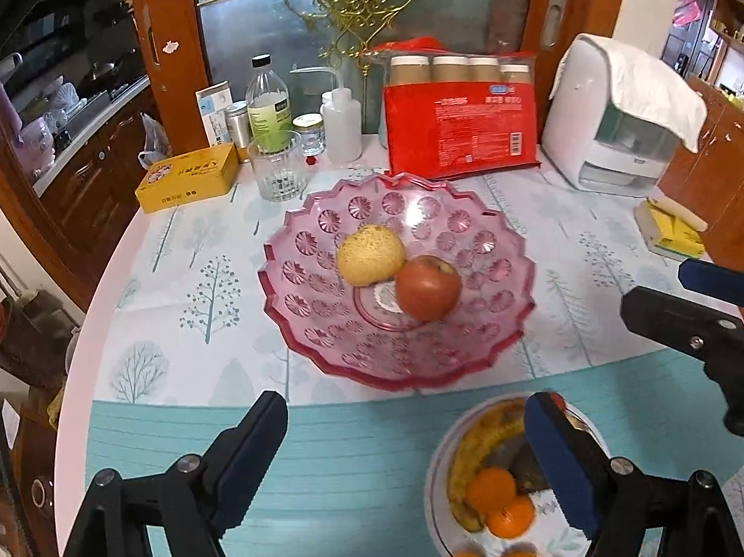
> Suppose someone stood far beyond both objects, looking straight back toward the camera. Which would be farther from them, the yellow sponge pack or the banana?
the banana
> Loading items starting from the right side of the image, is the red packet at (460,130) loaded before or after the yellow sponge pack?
after
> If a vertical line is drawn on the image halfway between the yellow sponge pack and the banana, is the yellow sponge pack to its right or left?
right
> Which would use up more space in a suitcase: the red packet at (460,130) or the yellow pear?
the red packet
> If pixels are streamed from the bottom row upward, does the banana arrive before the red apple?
yes
